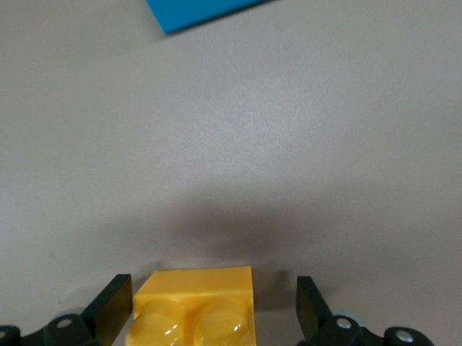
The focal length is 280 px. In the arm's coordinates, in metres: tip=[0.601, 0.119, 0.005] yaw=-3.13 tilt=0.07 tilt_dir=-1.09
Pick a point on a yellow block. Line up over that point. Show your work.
Yellow block: pixel (195, 305)
Going straight down, the gripper lands at: (215, 281)
Gap right in the picture ≈ -0.008 m
Gap up in the picture ≈ -0.003 m
Picture right, in the arm's axes = (cos(yaw), sin(yaw)) = (cos(-3.13), sin(-3.13)) = (-1.000, -0.012)
Picture up, in the arm's axes = (-sin(yaw), cos(yaw)) = (0.012, -1.000)
Move = gap right * picture right + gap up * picture up = -0.008 * (-1.000, -0.012) + (-0.003) * (0.012, -1.000) = (0.008, 0.003) m
Target = tip + move = (0.601, 0.119) + (0.008, 0.003) = (0.609, 0.122) m
Length of the move = sqrt(0.008^2 + 0.003^2) = 0.009 m
Lined up before moving (within 0.02 m)? 0.009 < 0.02, so yes
